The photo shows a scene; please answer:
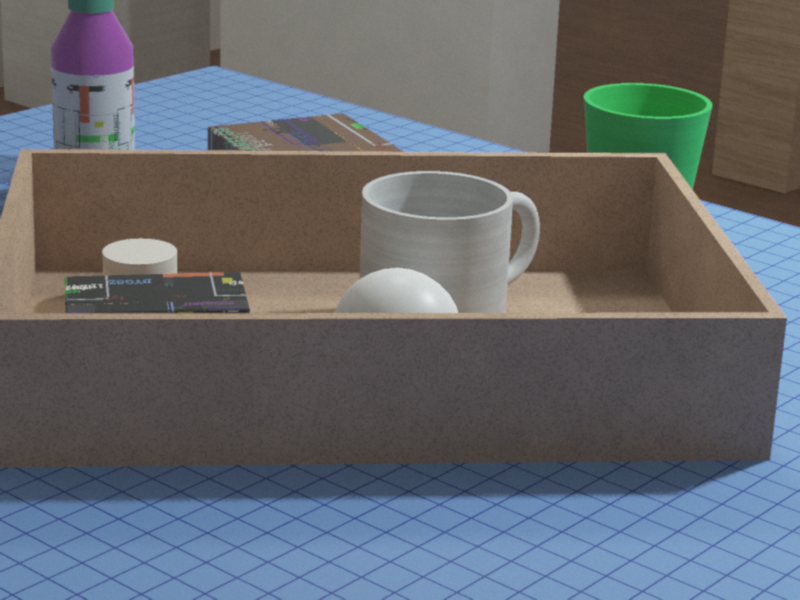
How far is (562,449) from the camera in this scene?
0.933m

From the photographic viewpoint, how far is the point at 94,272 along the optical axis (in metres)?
1.140

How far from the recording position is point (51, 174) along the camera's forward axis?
3.676ft

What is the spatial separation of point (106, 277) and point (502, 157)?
280 millimetres

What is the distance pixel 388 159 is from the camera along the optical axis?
113.7cm

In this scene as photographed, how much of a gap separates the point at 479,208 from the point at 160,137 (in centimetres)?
39.8

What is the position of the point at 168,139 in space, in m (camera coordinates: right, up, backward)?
(-0.168, 0.116, -1.403)

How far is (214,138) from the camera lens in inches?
52.32

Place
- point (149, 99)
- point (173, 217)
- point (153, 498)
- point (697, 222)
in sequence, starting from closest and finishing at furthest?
point (153, 498), point (697, 222), point (173, 217), point (149, 99)

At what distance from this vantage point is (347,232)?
1151 mm

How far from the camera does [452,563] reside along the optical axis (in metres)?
0.839

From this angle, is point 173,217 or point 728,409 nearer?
point 728,409

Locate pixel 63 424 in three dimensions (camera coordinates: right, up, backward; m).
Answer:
(-0.157, -0.058, -0.903)

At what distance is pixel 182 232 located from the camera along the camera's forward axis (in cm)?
114.1

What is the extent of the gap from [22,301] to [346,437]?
0.772 ft

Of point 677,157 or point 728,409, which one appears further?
point 677,157

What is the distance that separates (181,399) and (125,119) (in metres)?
0.432
